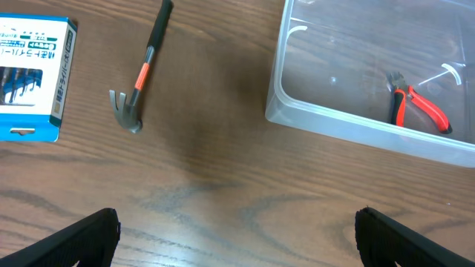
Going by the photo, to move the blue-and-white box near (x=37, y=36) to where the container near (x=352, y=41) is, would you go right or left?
right
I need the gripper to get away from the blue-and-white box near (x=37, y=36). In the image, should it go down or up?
down
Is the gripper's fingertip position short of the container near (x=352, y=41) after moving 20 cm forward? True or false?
true
